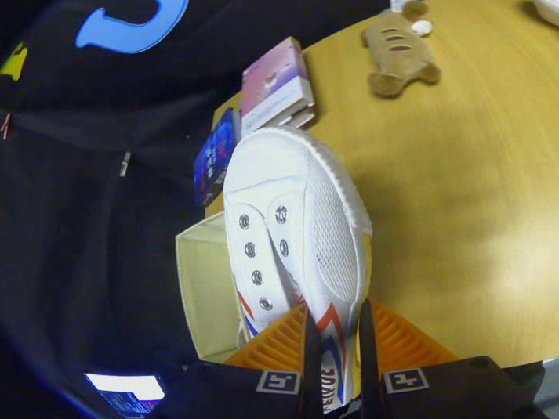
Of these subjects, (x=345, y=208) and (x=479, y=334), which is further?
(x=479, y=334)

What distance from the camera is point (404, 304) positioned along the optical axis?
0.312 m

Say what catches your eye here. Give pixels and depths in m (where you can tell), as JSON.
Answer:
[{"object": "wooden table", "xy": [524, 209], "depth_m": 0.202}, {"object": "storage box", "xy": [206, 287], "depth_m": 0.470}, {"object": "lit screen", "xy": [128, 384]}, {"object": "white canvas shoe", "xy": [296, 225], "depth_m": 0.123}, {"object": "brown plush toy", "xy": [399, 52], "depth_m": 0.299}, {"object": "blue packet", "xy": [215, 157], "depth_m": 0.641}]

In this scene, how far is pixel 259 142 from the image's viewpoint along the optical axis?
143 millimetres

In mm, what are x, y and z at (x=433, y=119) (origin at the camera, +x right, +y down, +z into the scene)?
(220, -156, 308)

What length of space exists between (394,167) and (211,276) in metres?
0.407

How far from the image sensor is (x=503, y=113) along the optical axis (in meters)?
0.224

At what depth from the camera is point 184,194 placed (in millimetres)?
1149

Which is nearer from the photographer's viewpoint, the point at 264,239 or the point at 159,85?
the point at 264,239

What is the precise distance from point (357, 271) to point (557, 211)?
28.5 centimetres

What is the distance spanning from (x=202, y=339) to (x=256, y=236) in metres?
0.404

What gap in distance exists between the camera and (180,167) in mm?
1152

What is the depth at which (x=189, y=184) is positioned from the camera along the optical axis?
3.828ft

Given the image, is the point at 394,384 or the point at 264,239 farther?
the point at 264,239

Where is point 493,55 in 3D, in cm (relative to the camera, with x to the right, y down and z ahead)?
(31.7, -29.1, 22.6)

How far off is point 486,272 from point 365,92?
0.401 m

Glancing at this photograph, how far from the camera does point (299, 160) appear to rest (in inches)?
4.92

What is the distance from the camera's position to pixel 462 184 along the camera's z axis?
0.884 feet
